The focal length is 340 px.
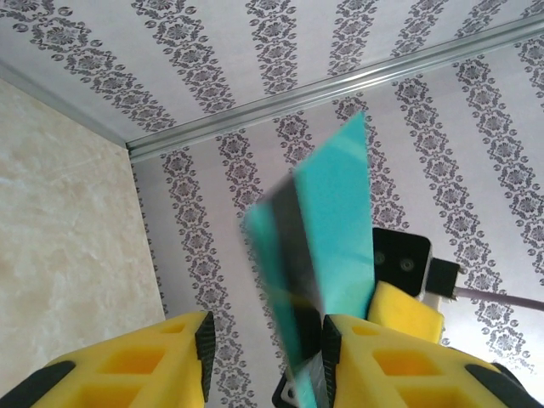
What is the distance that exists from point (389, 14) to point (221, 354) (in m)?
0.705

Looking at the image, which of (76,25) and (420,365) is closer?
(420,365)

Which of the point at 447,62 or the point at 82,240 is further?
the point at 447,62

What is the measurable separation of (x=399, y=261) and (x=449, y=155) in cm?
57.6

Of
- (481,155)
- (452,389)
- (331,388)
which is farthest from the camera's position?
(481,155)

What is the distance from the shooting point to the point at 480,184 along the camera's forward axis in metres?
0.676

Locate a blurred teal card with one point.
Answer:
[336, 246]

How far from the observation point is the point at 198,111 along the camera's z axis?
2.295 ft

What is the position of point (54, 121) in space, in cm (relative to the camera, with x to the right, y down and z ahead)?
(-29.5, -11.8, 46.2)

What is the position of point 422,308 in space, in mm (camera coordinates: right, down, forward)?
(64, 41, 136)

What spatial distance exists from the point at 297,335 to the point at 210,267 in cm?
64.8

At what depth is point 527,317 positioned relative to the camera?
636mm

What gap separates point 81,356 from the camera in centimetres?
6.5

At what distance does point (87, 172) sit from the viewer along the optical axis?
0.508 meters

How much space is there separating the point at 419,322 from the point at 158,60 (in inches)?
20.14

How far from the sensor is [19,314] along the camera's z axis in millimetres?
320

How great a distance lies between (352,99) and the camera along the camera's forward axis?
2.389 feet

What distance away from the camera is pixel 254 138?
74.0 centimetres
